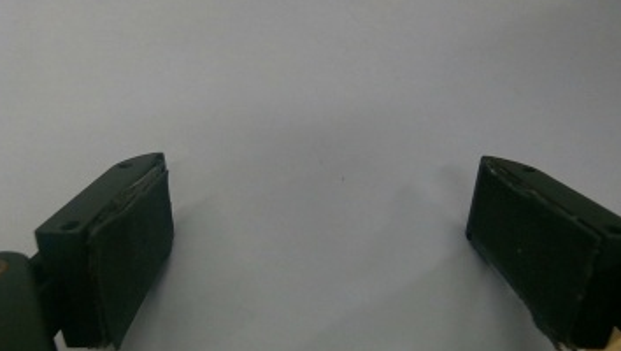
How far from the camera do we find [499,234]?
8.4 cm

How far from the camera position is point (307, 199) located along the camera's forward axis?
4.34 inches

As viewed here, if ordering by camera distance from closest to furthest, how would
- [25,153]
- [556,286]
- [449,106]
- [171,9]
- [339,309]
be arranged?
[556,286] < [339,309] < [25,153] < [449,106] < [171,9]

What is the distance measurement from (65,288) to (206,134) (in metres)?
0.071

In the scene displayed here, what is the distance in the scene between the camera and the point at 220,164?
11.6 cm

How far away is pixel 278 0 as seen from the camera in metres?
0.169

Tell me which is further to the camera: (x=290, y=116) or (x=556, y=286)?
(x=290, y=116)

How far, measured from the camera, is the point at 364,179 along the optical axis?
0.115m

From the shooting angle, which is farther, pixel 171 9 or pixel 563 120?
pixel 171 9

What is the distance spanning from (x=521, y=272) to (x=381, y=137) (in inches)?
2.39

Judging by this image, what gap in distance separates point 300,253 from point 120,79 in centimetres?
9.4

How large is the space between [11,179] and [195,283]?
2.64 inches

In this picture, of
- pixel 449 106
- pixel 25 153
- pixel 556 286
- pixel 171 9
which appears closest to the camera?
pixel 556 286

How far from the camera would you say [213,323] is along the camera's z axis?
0.291ft

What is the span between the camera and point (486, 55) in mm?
153

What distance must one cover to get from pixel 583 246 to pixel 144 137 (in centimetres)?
11.6

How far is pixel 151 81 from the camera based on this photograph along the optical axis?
13.6 centimetres

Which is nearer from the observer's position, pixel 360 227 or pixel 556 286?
pixel 556 286

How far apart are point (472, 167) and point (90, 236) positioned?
0.346 ft

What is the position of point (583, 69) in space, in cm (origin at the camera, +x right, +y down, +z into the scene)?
(10.5, -4.1, 15.0)

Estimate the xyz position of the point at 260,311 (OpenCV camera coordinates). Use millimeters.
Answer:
(-12, 33, 91)

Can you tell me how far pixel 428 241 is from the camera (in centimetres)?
10.4

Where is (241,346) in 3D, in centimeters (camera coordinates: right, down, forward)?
(-1.6, 4.0, 8.6)
